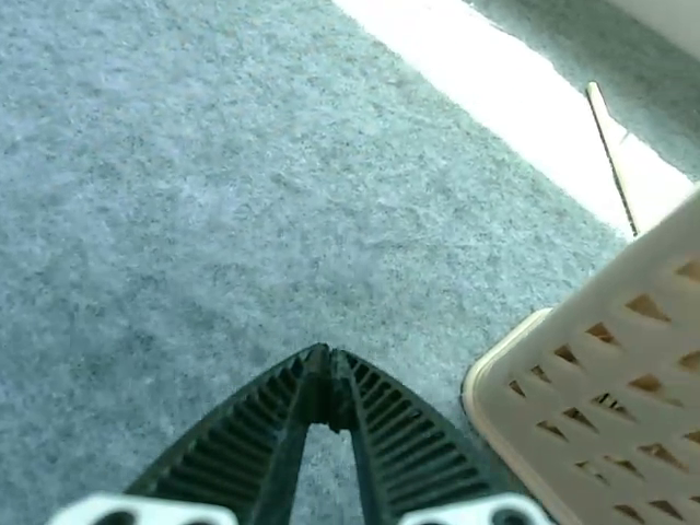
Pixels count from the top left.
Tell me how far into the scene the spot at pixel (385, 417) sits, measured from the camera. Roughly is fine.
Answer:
That's 10 centimetres.
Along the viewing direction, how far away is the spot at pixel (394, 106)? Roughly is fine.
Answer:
27 centimetres.
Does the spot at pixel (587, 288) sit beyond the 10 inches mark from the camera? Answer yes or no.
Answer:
no
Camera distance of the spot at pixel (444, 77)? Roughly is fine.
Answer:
It's 29 centimetres away.
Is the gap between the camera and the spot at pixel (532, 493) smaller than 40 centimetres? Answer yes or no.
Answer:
yes
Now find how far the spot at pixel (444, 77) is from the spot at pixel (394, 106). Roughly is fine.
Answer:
It's about 5 centimetres.
